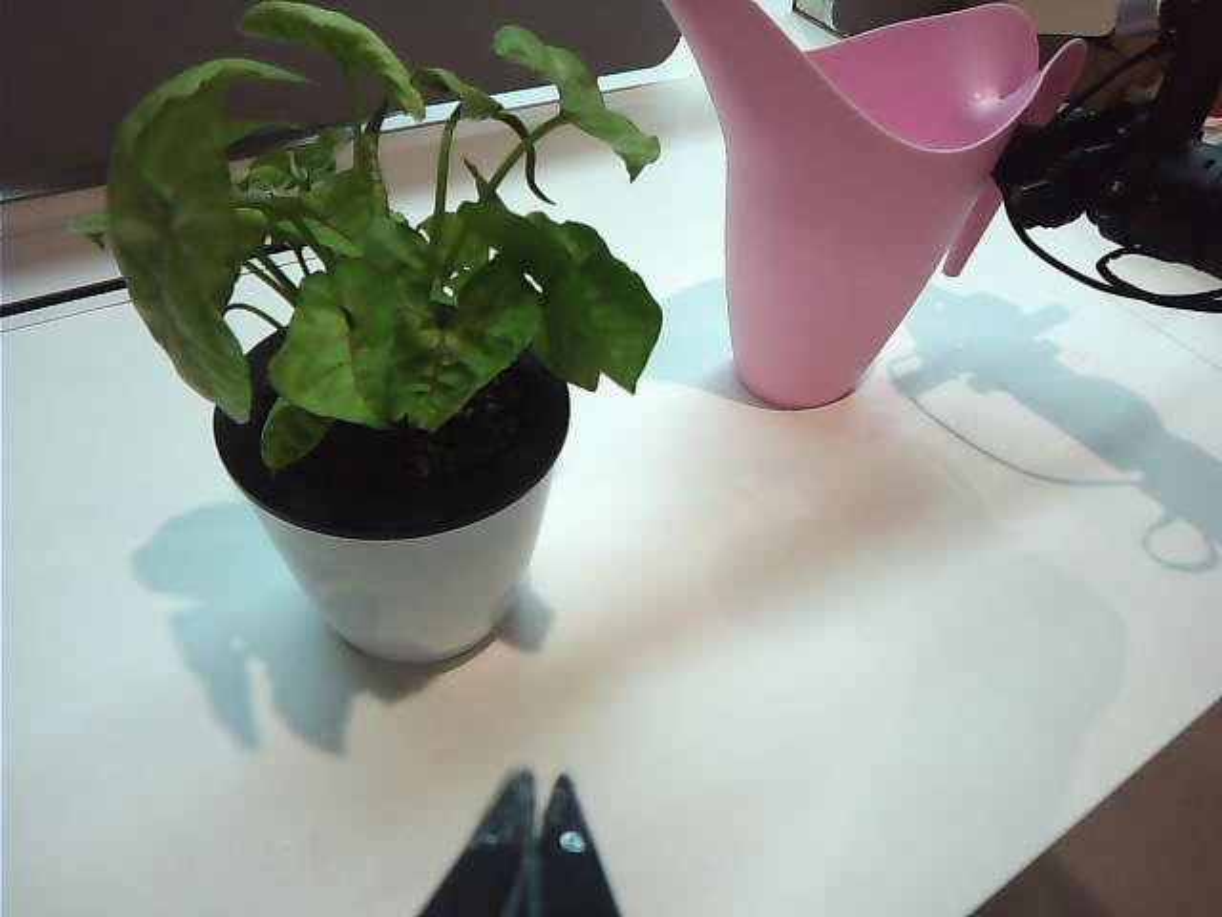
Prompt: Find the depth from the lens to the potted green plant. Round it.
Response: 23 cm.

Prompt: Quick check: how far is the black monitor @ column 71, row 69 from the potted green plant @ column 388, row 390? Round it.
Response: 52 cm.

